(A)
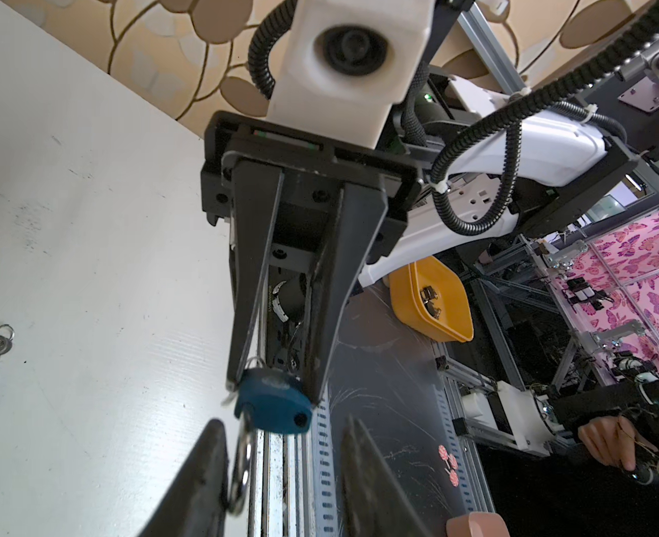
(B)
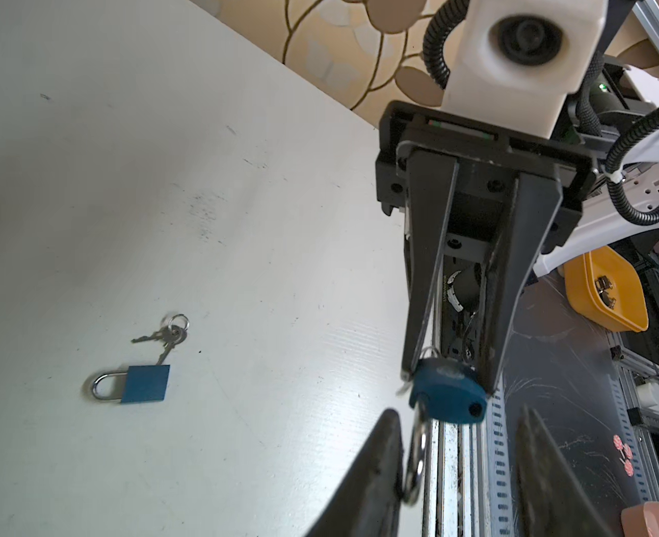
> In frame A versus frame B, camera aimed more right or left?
right
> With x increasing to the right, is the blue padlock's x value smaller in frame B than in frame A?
no
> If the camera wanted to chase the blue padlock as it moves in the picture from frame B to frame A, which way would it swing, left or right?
left
